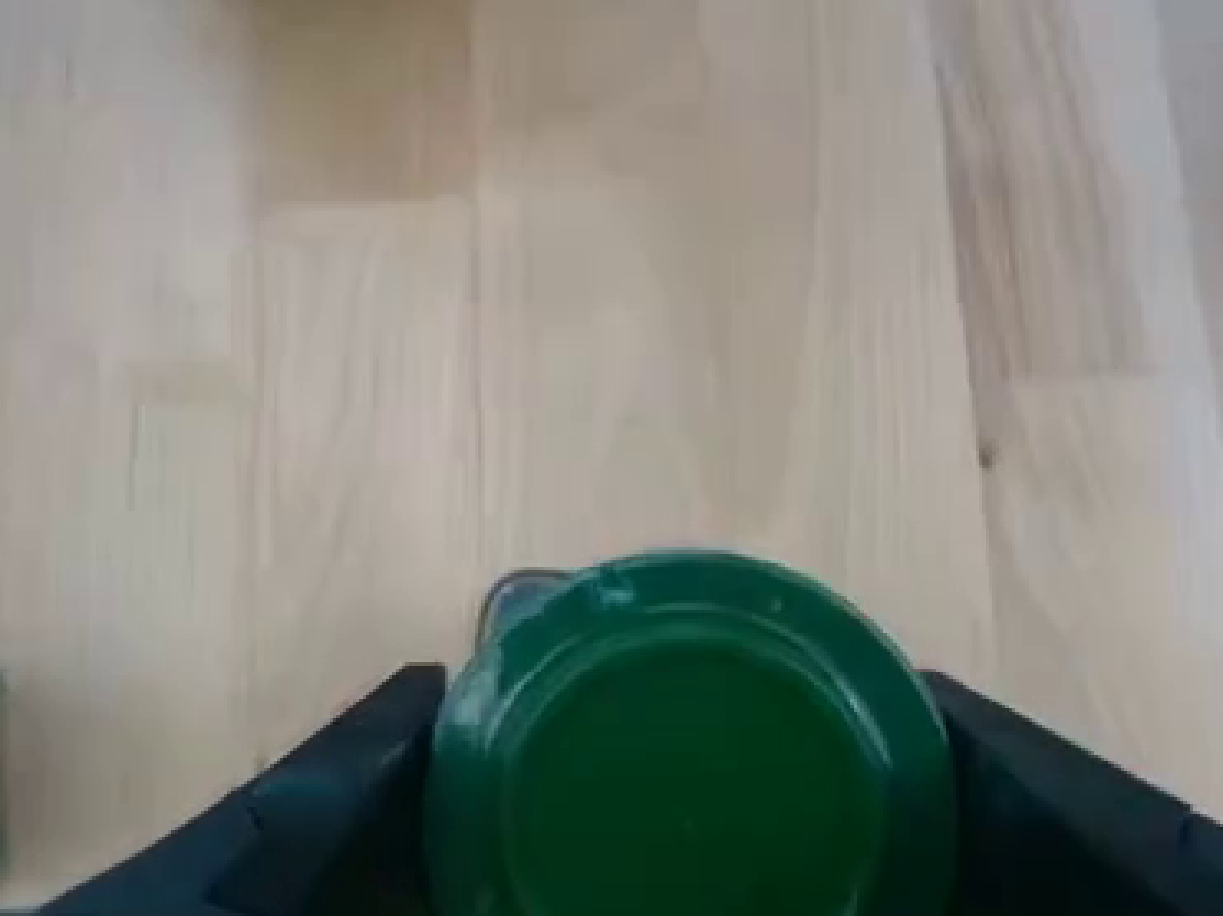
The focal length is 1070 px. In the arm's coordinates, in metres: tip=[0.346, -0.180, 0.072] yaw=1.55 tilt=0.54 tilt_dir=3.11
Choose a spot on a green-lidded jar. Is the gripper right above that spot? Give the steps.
Green-lidded jar: pixel (690, 822)
Spot straight below the gripper: (648, 722)
Gap right in the picture ~ 0.000 m
Gap up in the picture ~ -0.008 m
Picture right, in the arm's axes = (cos(yaw), sin(yaw)) = (cos(1.55), sin(1.55)) = (0.021, 1.000)
Picture up, in the arm's axes = (-sin(yaw), cos(yaw)) = (-1.000, 0.021)
Move = gap right * picture right + gap up * picture up = 0.000 * (0.021, 1.000) + (-0.008) * (-1.000, 0.021) = (0.008, 0.000) m
Target = tip + move = (0.346, -0.180) + (0.008, 0.000) = (0.354, -0.180) m
Length of the move = sqrt(0.008**2 + 0.000**2) = 0.008 m
Lined up (within 0.02 m)? 0.008 < 0.02, so yes
